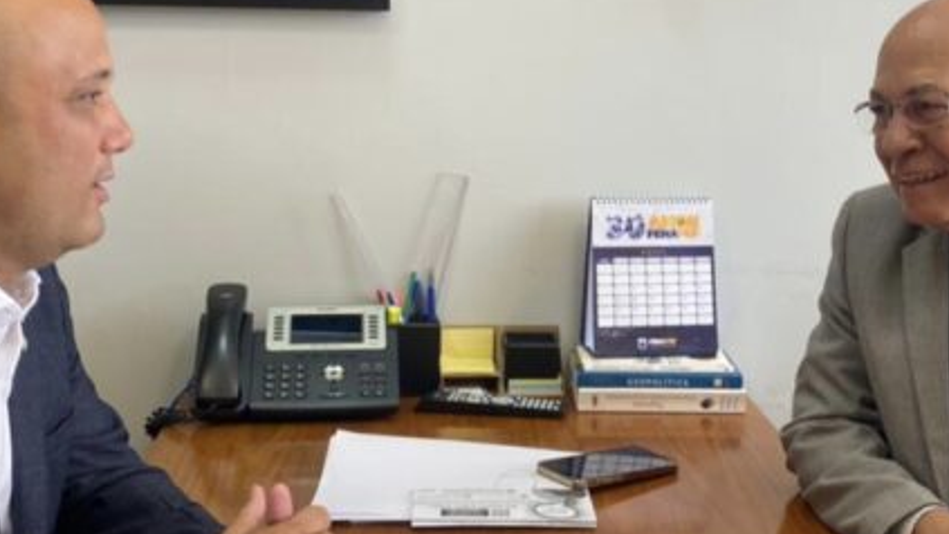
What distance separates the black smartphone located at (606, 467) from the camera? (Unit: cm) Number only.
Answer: 172.0
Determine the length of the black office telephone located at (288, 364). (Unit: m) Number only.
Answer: 0.265
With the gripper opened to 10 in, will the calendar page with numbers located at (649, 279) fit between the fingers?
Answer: yes
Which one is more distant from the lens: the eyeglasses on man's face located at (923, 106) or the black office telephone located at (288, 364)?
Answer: black office telephone
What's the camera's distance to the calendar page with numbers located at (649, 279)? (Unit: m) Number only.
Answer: 2.035
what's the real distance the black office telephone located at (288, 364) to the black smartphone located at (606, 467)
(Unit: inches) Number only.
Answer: 15.8
